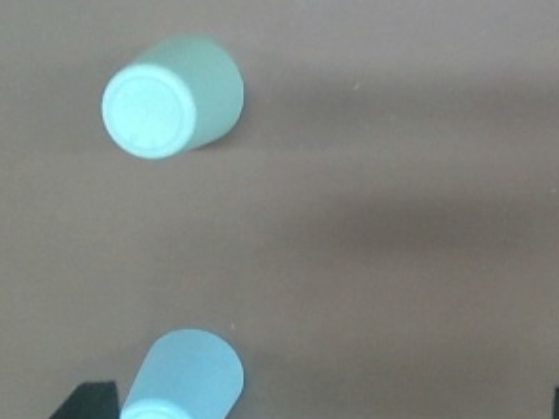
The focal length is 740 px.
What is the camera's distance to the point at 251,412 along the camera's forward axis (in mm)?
589

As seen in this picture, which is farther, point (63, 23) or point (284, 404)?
point (284, 404)

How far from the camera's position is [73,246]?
57.1 cm

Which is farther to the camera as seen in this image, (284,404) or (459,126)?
(284,404)

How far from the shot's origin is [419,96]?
0.488 meters

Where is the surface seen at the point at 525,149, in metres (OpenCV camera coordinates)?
(0.169, -0.041, 0.486)

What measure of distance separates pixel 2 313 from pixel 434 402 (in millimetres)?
332

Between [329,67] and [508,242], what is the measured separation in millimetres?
176

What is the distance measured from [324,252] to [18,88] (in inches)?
9.56

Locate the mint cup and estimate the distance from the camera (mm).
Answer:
[170,98], 432 mm

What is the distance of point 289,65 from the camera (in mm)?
499

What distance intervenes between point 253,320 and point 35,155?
197mm

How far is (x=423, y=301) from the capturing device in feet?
1.756

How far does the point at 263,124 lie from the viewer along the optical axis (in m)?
0.515

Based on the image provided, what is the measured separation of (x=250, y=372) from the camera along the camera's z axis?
57.8 cm

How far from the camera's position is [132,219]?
55.6 centimetres

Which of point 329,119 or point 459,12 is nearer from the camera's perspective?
point 459,12

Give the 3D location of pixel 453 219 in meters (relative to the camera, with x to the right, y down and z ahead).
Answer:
(0.123, 0.007, 0.512)

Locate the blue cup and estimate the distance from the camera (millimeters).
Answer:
[179,400], 497 millimeters
